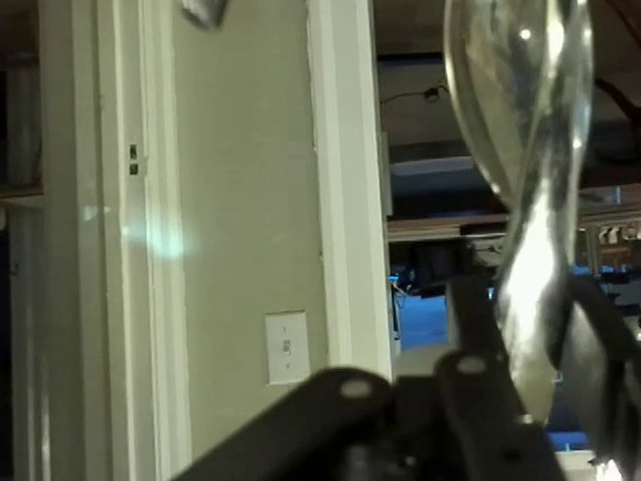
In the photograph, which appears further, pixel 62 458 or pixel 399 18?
pixel 399 18

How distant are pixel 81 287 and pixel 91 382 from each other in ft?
0.47

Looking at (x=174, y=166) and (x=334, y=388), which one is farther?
(x=174, y=166)

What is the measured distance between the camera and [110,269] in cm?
118.7

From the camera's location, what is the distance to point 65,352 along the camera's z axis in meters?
1.26

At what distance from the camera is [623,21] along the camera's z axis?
7.591 ft

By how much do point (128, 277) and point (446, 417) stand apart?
111.4 cm

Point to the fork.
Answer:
(543, 234)

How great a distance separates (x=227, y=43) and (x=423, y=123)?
180.5 centimetres

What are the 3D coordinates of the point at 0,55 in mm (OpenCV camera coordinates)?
(-1076, -625, 2831)

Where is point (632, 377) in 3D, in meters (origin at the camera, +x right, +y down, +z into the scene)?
(0.048, 0.021, 0.121)

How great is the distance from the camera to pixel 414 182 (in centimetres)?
318.3

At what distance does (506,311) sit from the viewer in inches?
6.02

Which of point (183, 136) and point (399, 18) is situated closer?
point (183, 136)

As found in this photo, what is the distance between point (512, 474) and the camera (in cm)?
9.2

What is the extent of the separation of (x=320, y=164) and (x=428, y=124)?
72.59 inches

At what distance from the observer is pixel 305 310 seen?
1.22m

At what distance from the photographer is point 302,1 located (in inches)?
48.65
